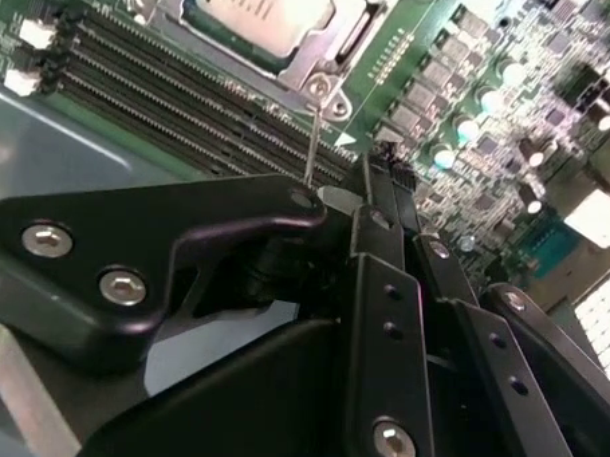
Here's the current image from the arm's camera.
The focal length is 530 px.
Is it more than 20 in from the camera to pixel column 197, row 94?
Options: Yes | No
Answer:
No
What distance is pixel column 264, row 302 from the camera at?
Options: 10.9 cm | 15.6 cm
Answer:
10.9 cm
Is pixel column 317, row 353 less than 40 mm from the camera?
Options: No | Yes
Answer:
No
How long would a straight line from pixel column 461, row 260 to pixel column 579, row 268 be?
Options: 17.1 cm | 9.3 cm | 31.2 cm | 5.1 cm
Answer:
5.1 cm
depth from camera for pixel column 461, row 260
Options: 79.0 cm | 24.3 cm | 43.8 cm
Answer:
24.3 cm
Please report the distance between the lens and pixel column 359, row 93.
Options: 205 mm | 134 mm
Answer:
205 mm
